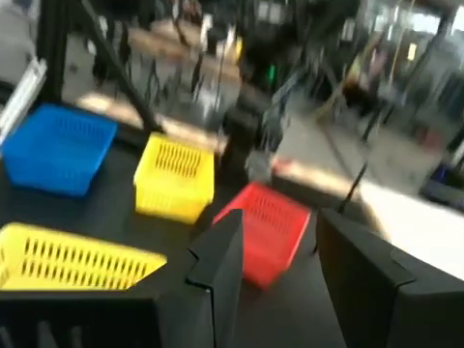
1. which way vertically in the image should the gripper go to back away from the yellow basket near (33, 257), down or up?
up
2. Would the yellow basket near (33, 257) need to move right or left in this photo to end up aligned with the gripper?
right
3. Taking the yellow basket near (33, 257) as the reference, is the red basket near (275, 217) farther or closer from the camera's point of view?
farther
